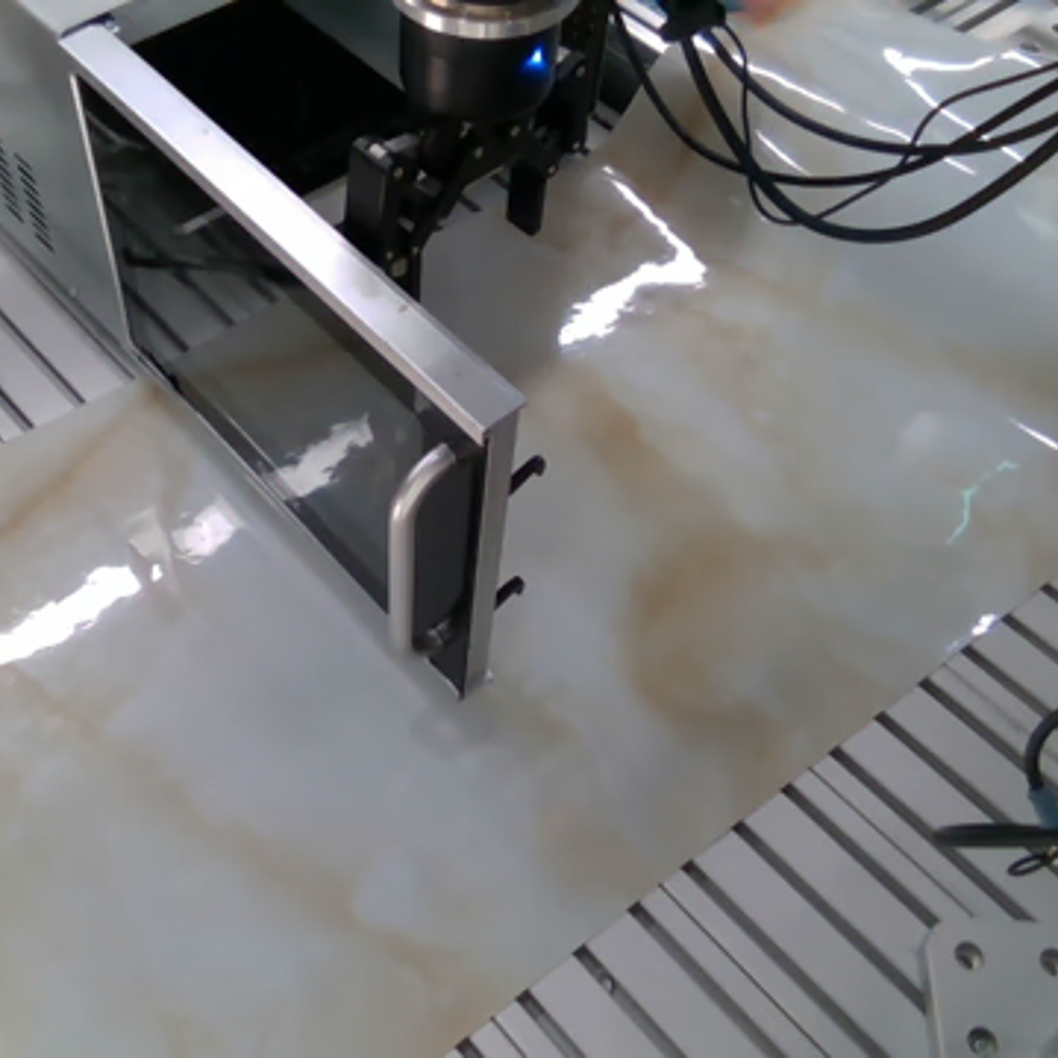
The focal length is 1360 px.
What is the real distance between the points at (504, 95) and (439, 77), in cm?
3.1
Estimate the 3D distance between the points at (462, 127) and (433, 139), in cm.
1.8
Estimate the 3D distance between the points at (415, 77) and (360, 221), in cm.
7.8
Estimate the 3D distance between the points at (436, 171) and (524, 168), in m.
0.09
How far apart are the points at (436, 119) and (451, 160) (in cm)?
2.8
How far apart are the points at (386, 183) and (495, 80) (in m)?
0.07
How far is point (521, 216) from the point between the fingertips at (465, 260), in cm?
4.3
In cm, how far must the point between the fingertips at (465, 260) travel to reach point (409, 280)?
5.1
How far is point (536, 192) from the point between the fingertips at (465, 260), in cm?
5.2
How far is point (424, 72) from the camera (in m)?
0.62
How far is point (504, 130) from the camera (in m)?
0.67
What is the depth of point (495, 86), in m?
0.62
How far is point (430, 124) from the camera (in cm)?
64.1
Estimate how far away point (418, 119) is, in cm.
64.4
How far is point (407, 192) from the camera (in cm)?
67.9
